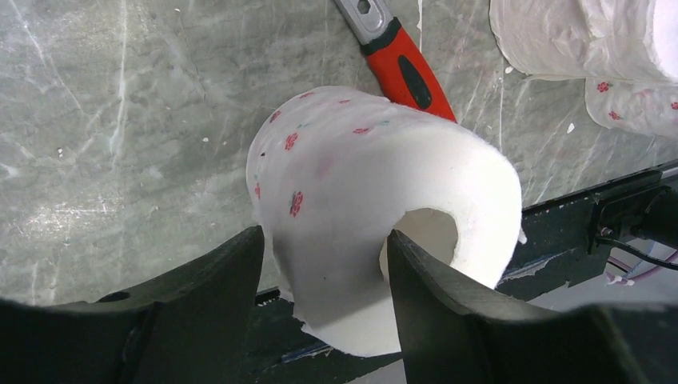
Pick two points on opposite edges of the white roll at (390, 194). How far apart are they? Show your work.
Actual size ≈ 8.9 cm
Edges: (280, 268), (476, 137)
Size in the image = sqrt((476 - 280)^2 + (268 - 137)^2) = 236 px
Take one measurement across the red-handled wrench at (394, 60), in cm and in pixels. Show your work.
Actual size ≈ 3.2 cm
Edges: (373, 72), (417, 48)
Size in the image = sqrt((417 - 373)^2 + (72 - 48)^2) = 50 px
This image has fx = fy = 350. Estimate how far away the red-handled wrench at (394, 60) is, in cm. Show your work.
Depth = focal length * actual size / size in the image = 350 * 3.2 / 50 = 22.4 cm
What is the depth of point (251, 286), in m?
0.13
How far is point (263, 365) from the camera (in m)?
0.28
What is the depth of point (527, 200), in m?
0.34
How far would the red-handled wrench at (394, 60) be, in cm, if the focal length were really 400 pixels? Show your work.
Depth = focal length * actual size / size in the image = 400 * 3.2 / 50 = 25.6 cm
